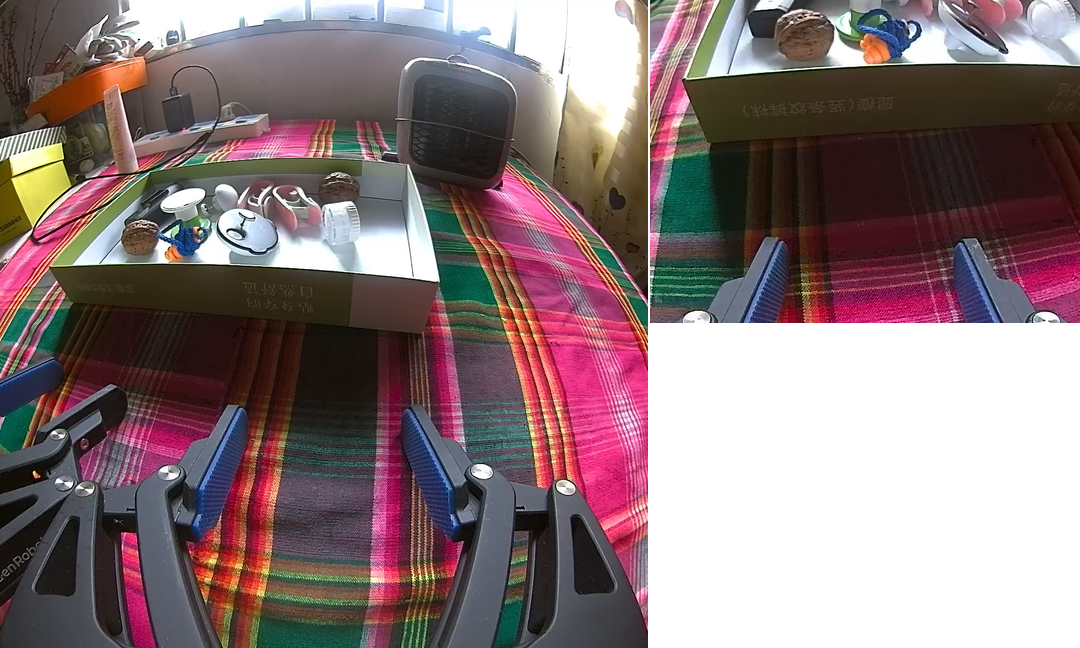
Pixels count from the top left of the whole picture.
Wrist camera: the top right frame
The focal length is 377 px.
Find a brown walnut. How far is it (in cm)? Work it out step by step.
Location: (804, 34)
Endpoints: (774, 35), (834, 35)
Size in pixels = 834 - 774 = 60 px
True size ≈ 2.9 cm
Depth = focal length × true size / size in pixels = 377 × 2.9 / 60 = 18.2 cm
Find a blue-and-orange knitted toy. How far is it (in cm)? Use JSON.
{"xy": [883, 38], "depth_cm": 17.4}
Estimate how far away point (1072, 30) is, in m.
0.220
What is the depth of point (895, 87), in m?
0.140
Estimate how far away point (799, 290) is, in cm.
11.8
